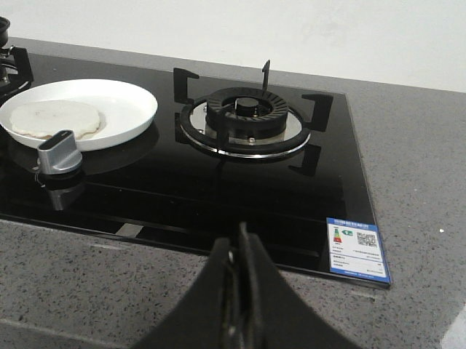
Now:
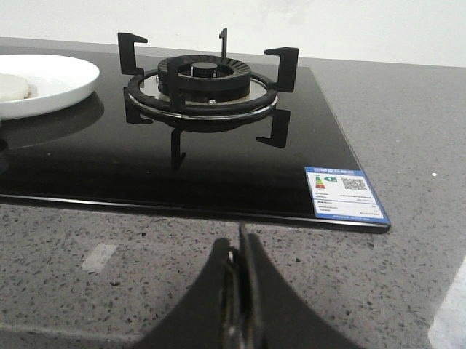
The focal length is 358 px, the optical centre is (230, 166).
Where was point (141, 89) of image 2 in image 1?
[191, 120]
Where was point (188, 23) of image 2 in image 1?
[234, 41]
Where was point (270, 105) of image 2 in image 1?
[303, 143]
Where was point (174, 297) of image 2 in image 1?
hidden
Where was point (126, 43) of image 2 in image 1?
[180, 77]
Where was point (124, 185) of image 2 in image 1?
[179, 225]
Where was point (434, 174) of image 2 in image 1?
[441, 230]
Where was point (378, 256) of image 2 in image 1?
[376, 310]
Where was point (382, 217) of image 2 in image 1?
[385, 275]
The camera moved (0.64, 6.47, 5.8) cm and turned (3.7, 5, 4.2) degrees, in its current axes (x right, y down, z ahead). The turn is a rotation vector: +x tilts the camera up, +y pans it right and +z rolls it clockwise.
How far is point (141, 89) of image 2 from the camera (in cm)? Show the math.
In image 1: (191, 120)
Lens distortion: small
Corrected for the turn = (191, 120) rotated by (-3.7, -5, -4.2) degrees = (157, 147)
Shift in y = 147 - 89 = 58 px
Pixels from centre = 147 - 166 = -19 px
Depth = (focal length * move down - pixels from centre * move ahead) / shift = (358 * 6.47 - (-19) * 5.8) / 58 = (2316.26 - (-110.2)) / 58 = 2426.46 / 58 = 41.8 cm
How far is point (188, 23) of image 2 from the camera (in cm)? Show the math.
In image 1: (234, 41)
Lens distortion: small
Corrected for the turn = (234, 41) rotated by (-3.7, -5, -4.2) degrees = (195, 67)
Shift in y = 67 - 23 = 44 px
Pixels from centre = 67 - 166 = -99 px
Depth = (focal length * move down - pixels from centre * move ahead) / shift = (358 * 6.47 - (-99) * 5.8) / 44 = (2316.26 - (-574.2)) / 44 = 2890.46 / 44 = 65.7 cm
